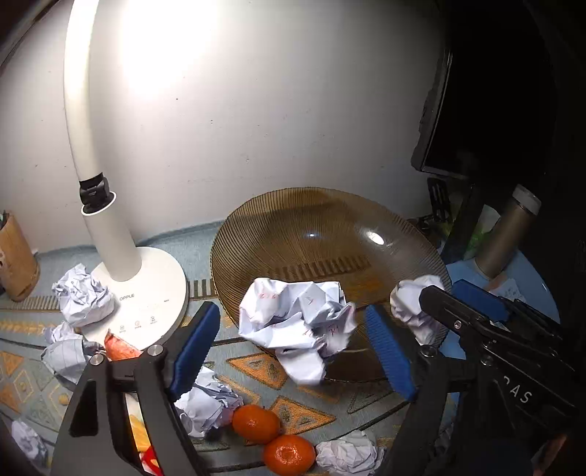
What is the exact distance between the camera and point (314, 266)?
0.303 m

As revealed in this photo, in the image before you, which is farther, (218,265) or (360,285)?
(360,285)

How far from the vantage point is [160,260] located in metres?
0.254

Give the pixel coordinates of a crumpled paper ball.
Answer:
(304, 322)

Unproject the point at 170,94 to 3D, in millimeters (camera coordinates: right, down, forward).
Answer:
(-132, -165, 180)

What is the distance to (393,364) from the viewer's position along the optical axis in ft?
0.253

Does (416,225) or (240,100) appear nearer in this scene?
(240,100)

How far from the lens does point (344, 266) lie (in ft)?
1.016

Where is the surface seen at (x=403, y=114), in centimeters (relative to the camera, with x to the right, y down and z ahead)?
(17.7, -20.5, 27.8)

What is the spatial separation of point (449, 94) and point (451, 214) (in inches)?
10.67

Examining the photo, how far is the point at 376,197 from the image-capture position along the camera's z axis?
0.379 metres

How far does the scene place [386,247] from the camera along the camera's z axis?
0.307m

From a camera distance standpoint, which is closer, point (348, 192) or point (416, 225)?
point (348, 192)

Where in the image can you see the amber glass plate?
[293,234]

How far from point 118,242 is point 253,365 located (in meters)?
0.194

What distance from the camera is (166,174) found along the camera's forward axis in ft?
0.791

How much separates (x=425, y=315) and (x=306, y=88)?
27.0 cm

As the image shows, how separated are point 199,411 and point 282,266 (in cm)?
20.7

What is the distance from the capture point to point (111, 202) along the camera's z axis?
17.1cm
